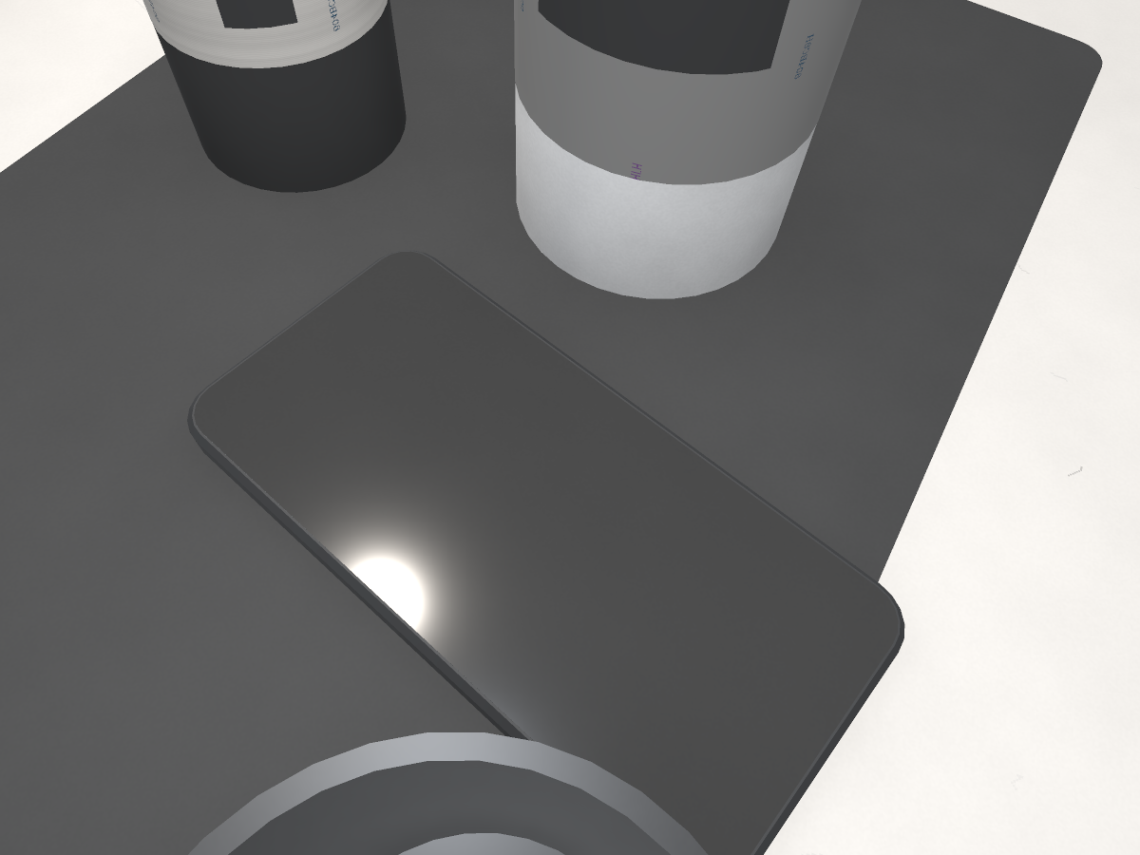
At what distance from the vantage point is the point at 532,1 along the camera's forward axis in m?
0.177

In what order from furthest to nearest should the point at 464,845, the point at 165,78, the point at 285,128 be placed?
the point at 165,78 → the point at 285,128 → the point at 464,845

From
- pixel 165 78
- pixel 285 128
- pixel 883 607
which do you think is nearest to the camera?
pixel 883 607

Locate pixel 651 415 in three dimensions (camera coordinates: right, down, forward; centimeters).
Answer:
(2.0, -0.3, 20.9)

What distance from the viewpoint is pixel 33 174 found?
0.240 metres

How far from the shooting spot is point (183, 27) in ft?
0.659

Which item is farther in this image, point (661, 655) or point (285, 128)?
point (285, 128)

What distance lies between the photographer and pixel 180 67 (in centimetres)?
21.5

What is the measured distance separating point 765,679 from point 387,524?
83 mm

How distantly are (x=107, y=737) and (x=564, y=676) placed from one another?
8.8 centimetres

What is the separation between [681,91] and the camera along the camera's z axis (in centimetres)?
17.2

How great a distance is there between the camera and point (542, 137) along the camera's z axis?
0.201 metres

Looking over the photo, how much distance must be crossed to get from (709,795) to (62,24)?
295 millimetres

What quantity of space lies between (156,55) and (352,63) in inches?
3.67

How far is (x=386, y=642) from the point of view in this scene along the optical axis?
0.177 m

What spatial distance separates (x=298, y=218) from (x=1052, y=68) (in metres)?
0.247

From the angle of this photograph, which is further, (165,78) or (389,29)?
(165,78)

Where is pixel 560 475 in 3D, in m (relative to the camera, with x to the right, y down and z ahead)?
(-0.002, 0.011, 0.190)

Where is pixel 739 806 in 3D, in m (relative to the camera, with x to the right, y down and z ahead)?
(0.031, 0.069, 0.157)

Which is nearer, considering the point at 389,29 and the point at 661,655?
the point at 661,655

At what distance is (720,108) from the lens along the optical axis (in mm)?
176

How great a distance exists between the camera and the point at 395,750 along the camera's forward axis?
0.311ft

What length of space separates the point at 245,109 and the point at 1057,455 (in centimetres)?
21.8
